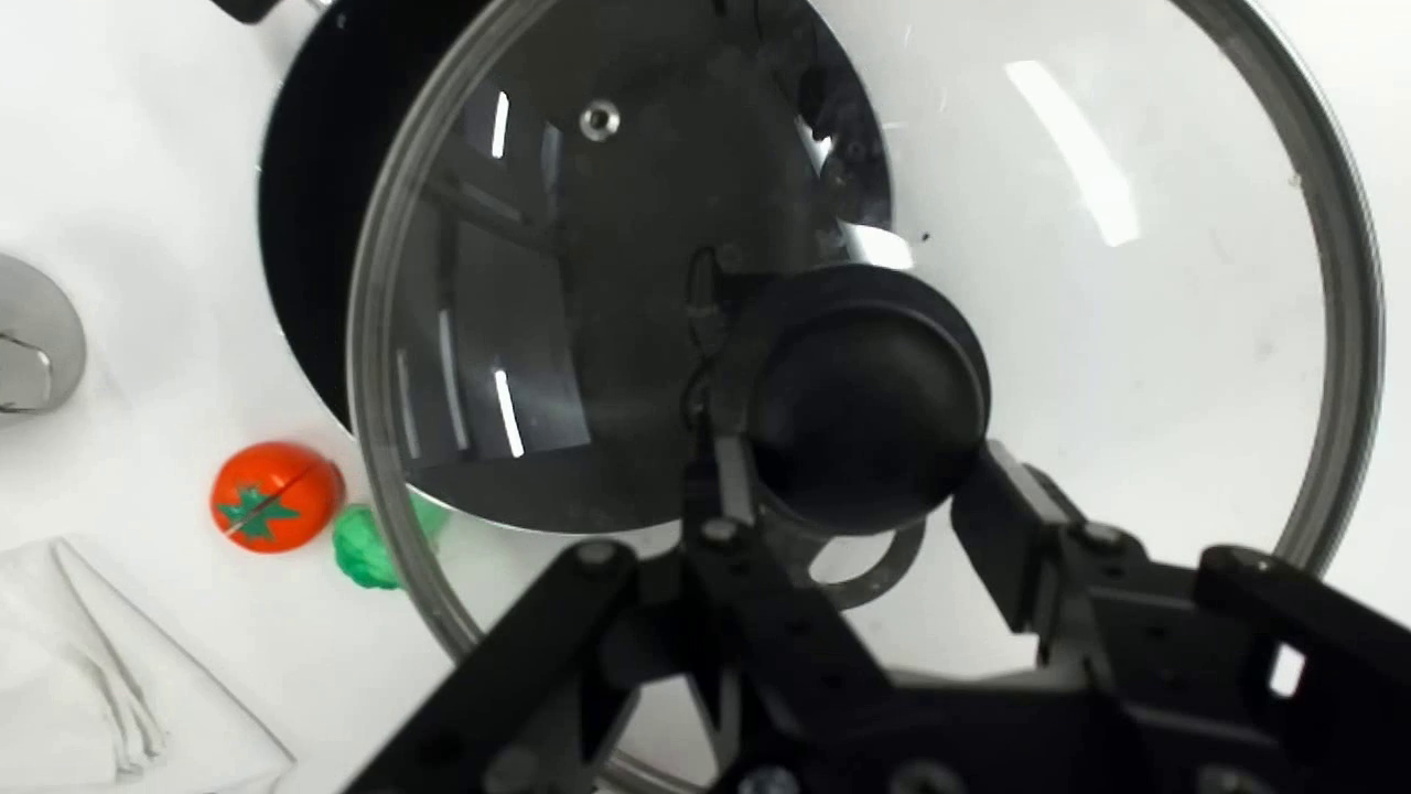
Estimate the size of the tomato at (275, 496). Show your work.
Physical size ≈ 5.8 cm
Opposite edges: (233, 454), (316, 537)
Size in the image = sqrt((316 - 233)^2 + (537 - 454)^2) = 117 px
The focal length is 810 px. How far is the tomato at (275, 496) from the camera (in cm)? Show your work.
Depth = focal length * physical size / size in the image = 810 * 5.8 / 117 = 40.2 cm
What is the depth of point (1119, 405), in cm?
43.6
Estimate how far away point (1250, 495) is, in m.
0.451
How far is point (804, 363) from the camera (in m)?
0.159
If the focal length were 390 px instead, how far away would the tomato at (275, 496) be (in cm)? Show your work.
Depth = focal length * physical size / size in the image = 390 * 5.8 / 117 = 19.3 cm
